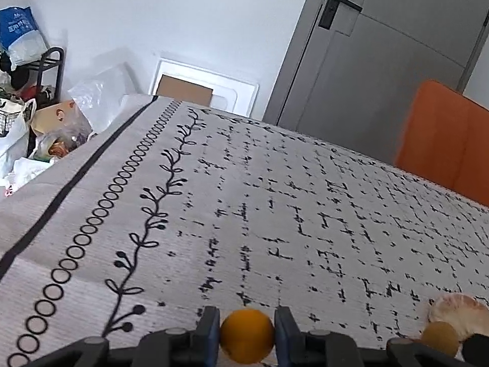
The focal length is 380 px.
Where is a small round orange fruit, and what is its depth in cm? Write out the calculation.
Position in the image: (248, 332)
Edge pixels: (247, 308), (247, 364)
Apparent size = 364 − 308 = 56 px
True size ≈ 2.0 cm
Depth = focal length × true size / apparent size = 380 × 2.0 / 56 = 13.6 cm
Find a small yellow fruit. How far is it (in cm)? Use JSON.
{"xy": [438, 336], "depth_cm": 20.8}
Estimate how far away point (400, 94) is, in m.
1.60
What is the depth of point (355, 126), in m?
1.70
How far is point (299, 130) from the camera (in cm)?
171.3
